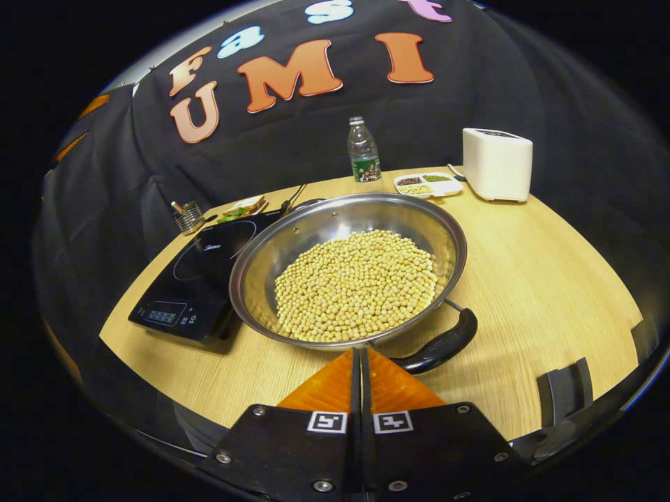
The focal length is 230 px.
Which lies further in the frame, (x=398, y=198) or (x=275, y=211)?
(x=275, y=211)

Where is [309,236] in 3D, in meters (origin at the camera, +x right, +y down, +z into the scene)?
(-0.038, -0.024, 0.328)

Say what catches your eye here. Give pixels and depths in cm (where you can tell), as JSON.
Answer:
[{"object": "white appliance", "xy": [497, 163], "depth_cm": 29.6}, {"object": "white sectioned dish", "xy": [425, 184], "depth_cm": 45.2}, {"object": "black induction cooktop", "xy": [200, 275], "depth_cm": 29.0}, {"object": "small wire holder", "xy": [188, 217]}, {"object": "steel pot", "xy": [266, 258], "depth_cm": 28.7}, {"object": "sandwich plate", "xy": [242, 210], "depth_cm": 53.7}]

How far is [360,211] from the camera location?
0.320 metres

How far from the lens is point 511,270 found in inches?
8.25

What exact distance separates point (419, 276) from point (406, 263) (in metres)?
0.027

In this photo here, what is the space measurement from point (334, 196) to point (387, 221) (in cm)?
28.7

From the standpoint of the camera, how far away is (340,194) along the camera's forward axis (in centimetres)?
55.8

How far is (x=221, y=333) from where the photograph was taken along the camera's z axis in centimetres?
20.8

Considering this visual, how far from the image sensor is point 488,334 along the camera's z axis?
0.157 metres

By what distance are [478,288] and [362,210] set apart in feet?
0.652

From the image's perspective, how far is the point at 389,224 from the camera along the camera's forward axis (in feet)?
0.997

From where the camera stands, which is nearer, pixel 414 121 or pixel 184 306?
pixel 184 306

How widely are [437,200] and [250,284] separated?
0.381 metres

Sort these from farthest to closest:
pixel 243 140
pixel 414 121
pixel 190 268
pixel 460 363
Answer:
pixel 243 140
pixel 414 121
pixel 190 268
pixel 460 363

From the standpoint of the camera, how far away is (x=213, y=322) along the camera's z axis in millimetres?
202

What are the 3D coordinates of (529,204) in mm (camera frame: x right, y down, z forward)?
(386, -112, 312)

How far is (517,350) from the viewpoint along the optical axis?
0.424ft
